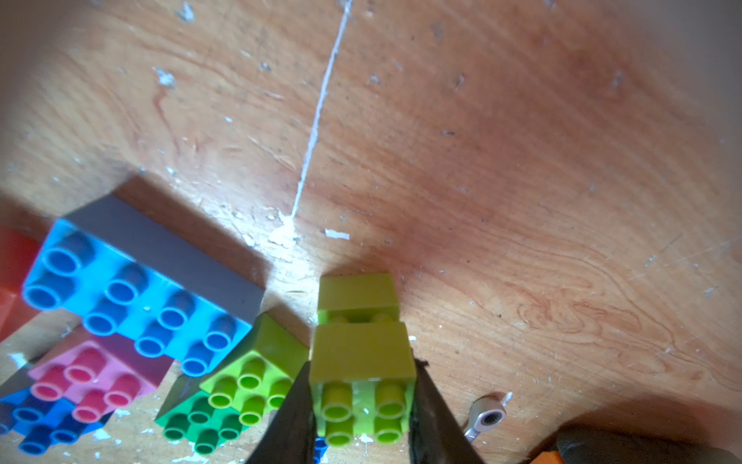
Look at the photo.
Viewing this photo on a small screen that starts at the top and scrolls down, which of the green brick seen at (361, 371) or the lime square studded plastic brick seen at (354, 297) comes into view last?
the green brick
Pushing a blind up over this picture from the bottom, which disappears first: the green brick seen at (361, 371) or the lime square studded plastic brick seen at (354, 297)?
the green brick
